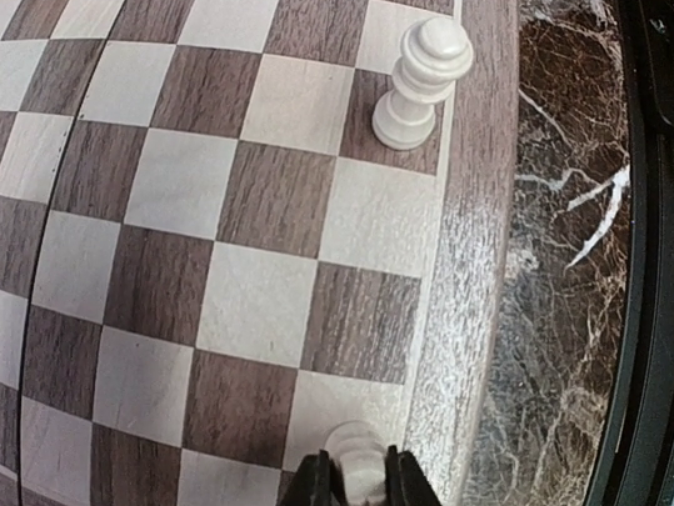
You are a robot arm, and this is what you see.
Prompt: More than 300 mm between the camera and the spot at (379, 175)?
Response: no

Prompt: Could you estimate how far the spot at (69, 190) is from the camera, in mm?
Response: 116 mm from the camera.

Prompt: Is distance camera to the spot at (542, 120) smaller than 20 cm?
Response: yes

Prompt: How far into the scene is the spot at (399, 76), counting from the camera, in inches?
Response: Somewhere near 3.6 in.

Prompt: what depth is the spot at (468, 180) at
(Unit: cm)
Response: I'd say 12.4 cm.

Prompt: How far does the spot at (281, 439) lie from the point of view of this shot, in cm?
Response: 11.2 cm, roughly.

